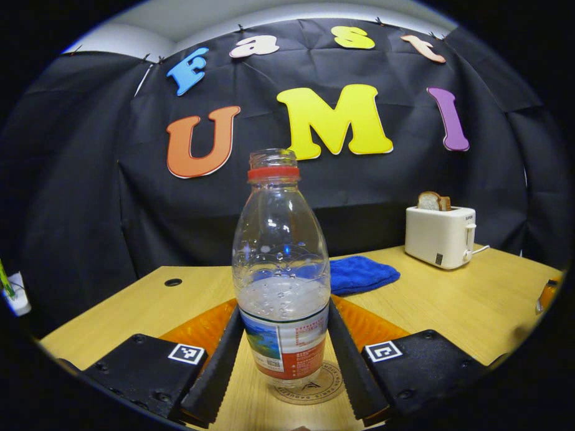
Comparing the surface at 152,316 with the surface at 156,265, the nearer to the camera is the surface at 152,316.
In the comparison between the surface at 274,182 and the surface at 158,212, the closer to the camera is the surface at 274,182.
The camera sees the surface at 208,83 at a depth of 0.556 m.
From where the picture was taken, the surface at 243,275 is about 0.096 m away.
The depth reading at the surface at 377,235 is 0.574 m.
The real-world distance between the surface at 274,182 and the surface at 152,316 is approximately 0.402 m.
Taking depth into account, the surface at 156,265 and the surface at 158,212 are 0.237 m apart.
